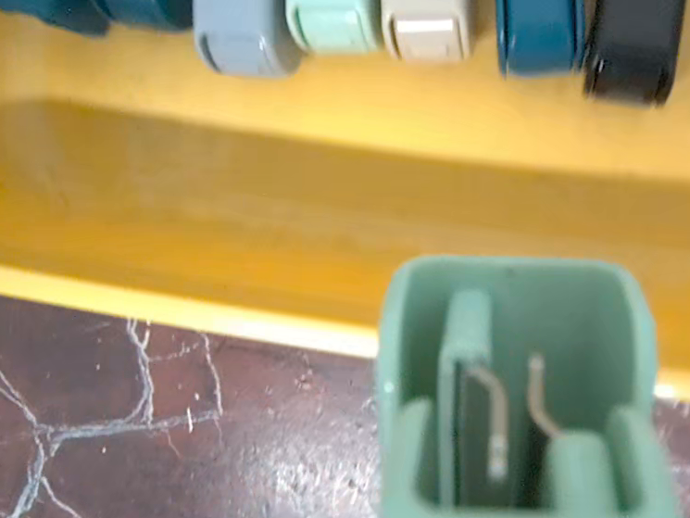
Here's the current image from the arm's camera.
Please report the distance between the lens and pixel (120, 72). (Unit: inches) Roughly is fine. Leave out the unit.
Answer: 11
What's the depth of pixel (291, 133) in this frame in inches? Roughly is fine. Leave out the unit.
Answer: 10
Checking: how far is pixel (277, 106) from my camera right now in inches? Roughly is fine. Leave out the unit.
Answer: 10
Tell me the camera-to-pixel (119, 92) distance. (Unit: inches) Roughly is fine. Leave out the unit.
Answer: 11
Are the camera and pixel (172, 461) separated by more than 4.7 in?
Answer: yes
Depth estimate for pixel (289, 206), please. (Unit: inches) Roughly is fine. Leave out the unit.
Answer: 10
